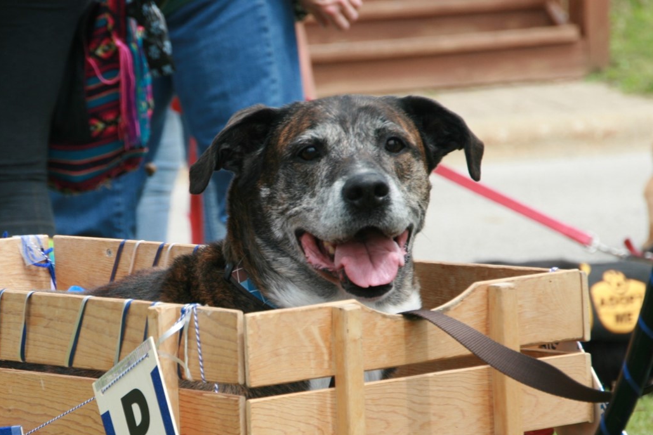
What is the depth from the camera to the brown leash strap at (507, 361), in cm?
596.1
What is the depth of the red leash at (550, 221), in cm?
766.8
